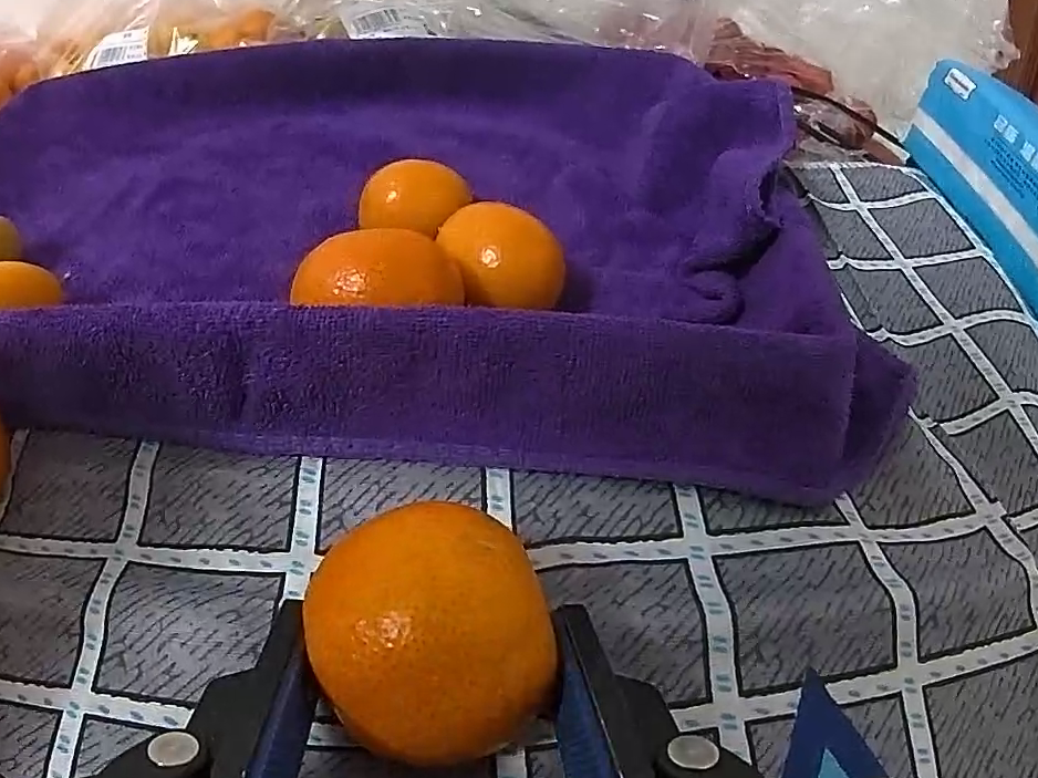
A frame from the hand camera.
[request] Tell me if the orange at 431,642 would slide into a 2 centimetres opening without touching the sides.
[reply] no
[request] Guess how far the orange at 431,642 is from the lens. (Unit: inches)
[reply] 4 inches
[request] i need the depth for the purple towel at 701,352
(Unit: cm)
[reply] 13 centimetres
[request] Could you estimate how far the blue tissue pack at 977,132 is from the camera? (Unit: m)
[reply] 0.20 metres
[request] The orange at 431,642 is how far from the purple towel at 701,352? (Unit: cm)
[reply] 8 centimetres
